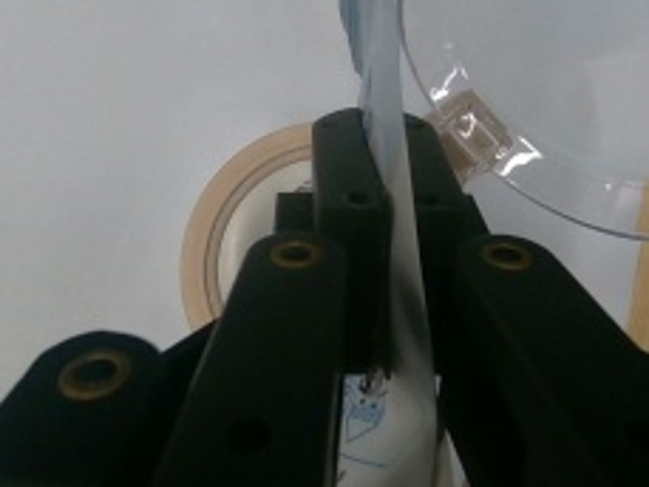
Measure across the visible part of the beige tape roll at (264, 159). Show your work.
Real size ≈ 5.3 cm
Opposite edges: (182, 298), (288, 127)
Size in pixels = √((288 - 182)² + (298 - 127)²) = 201 px
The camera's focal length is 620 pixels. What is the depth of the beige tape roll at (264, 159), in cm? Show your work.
Distance from the camera = focal length · real size / size in pixels = 620 · 5.3 / 201 = 16.3 cm
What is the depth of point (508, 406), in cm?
6.4
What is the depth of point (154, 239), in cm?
24.9
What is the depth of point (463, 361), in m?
0.08
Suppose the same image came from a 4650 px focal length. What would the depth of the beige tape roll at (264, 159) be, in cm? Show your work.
Distance from the camera = focal length · real size / size in pixels = 4650 · 5.3 / 201 = 122.6 cm
